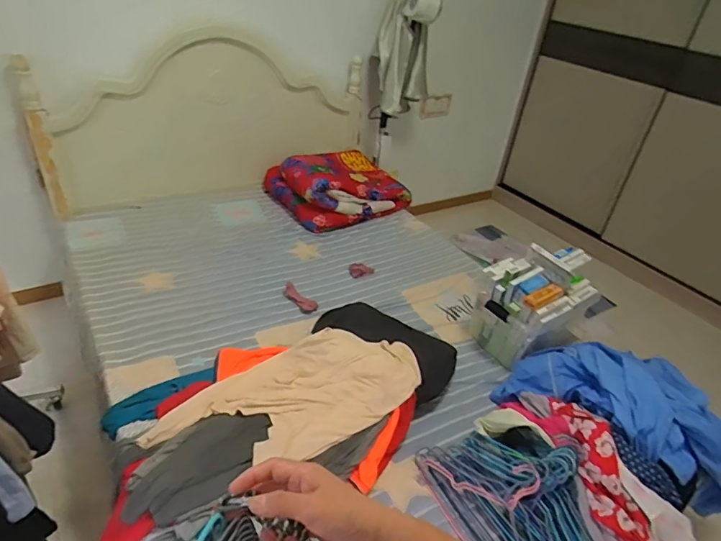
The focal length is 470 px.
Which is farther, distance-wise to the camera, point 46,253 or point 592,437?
point 46,253

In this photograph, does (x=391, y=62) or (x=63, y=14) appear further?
(x=391, y=62)

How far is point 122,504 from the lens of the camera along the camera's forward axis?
3.471ft

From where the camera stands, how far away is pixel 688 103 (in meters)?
2.10

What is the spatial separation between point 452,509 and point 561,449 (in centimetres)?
30.4

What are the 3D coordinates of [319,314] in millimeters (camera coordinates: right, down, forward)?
(-143, 150, 1614)

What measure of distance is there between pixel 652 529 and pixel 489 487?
1.185 ft

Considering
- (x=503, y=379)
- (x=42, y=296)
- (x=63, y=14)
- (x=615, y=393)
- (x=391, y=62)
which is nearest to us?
(x=615, y=393)

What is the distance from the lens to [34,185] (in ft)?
6.27

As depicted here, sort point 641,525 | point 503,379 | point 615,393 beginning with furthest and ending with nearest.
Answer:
point 503,379, point 615,393, point 641,525

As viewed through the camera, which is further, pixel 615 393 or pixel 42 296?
pixel 42 296

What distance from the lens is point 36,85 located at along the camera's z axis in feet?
5.70

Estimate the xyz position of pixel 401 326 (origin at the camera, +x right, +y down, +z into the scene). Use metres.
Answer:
(0.136, 0.183, 1.535)

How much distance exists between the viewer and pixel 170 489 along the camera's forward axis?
3.362ft

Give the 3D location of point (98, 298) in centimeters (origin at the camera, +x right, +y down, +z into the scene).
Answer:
(-90.3, 9.6, 161.4)

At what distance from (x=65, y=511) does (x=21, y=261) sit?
1.10 m

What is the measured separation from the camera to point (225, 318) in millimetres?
1666

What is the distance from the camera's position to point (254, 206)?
2.19m

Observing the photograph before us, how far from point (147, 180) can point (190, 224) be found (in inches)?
13.97

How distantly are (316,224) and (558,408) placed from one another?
1.22 metres

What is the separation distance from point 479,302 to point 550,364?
0.28 m

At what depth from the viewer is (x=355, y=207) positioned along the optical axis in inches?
85.16

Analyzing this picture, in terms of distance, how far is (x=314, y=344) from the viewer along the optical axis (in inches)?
54.74
